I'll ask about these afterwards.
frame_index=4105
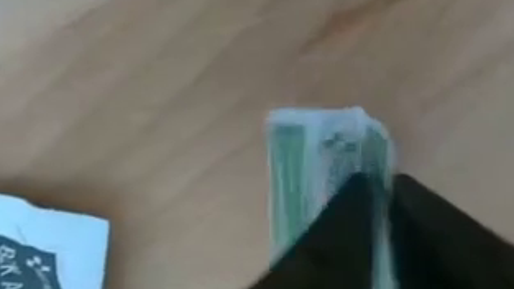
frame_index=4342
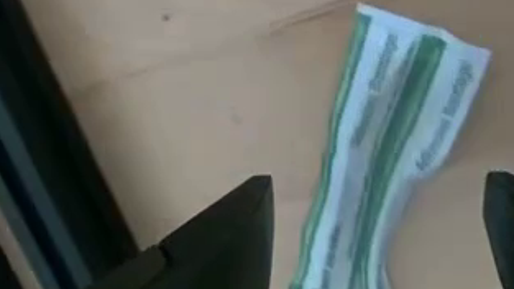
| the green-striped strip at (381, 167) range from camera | 132 millimeters |
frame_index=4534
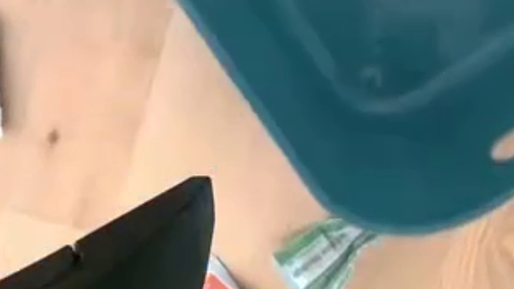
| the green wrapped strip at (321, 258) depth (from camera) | 229 millimeters |
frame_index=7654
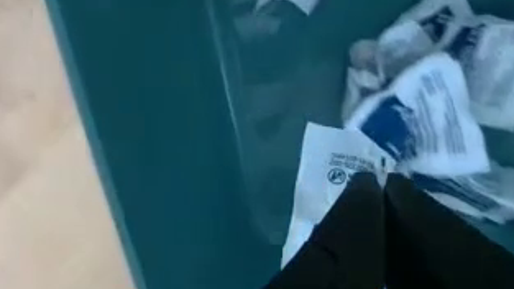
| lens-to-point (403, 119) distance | 180 millimeters |
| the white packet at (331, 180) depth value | 205 millimeters |
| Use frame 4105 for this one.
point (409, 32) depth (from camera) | 93 millimeters |
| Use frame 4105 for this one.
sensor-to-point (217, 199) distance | 110 millimeters |
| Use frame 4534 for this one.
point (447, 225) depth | 142 millimeters |
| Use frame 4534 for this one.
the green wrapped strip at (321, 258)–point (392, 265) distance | 31 millimeters |
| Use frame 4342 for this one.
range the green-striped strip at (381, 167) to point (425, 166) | 11 millimeters |
